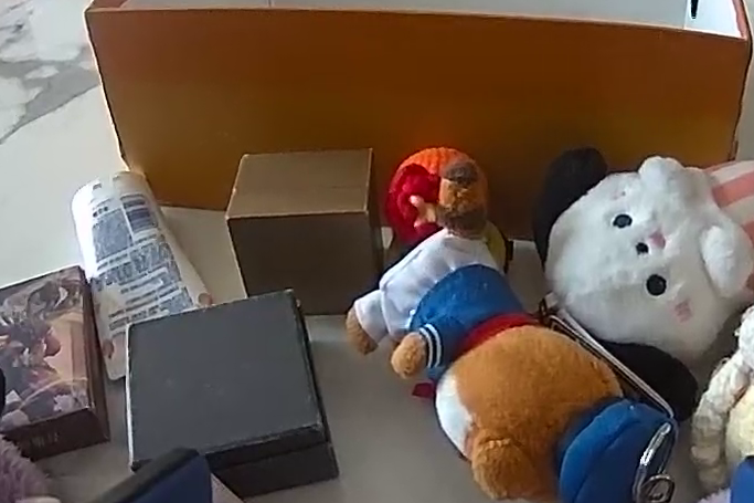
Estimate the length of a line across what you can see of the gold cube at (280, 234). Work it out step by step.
True size ≈ 6.3 cm
Opposite edges: (229, 237), (373, 230)
Size in the image = √((373 − 229)² + (237 − 230)²) = 144 px
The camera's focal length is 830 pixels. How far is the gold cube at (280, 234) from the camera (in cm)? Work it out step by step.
Distance from the camera = focal length × true size / size in the image = 830 × 6.3 / 144 = 36.3 cm
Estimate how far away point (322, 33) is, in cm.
33.1
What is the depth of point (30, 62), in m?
0.557
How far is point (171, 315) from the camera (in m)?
0.334
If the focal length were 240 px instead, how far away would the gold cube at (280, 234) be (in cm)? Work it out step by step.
Distance from the camera = focal length × true size / size in the image = 240 × 6.3 / 144 = 10.5 cm
